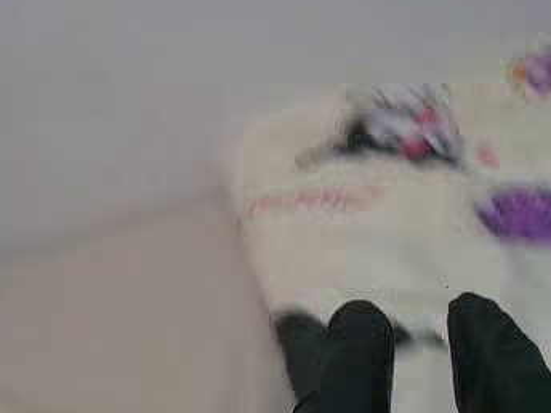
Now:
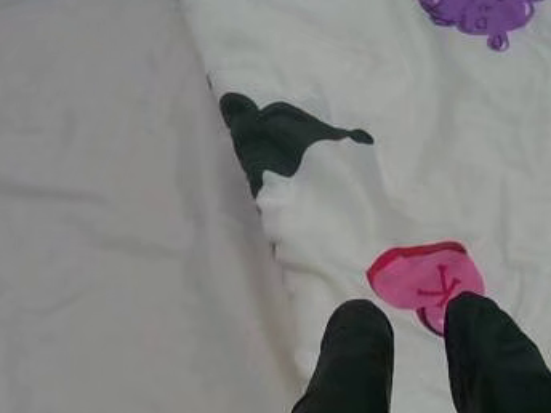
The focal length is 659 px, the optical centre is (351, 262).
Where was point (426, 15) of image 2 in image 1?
[491, 232]
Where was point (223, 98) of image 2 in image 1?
[277, 319]
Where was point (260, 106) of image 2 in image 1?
[317, 320]
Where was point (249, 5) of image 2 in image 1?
[308, 230]
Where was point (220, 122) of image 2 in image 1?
[271, 349]
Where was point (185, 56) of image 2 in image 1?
[242, 282]
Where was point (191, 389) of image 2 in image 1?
out of view
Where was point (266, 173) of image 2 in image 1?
hidden
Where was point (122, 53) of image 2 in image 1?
[181, 280]
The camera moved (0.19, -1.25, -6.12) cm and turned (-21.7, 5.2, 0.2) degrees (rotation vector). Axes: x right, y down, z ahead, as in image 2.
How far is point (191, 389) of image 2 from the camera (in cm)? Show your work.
Same point in image 1: out of view, so can't triangulate
Depth ≈ 44.5 cm
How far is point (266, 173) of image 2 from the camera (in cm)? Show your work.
Same point in image 1: hidden, so can't triangulate
Depth ≈ 48.0 cm
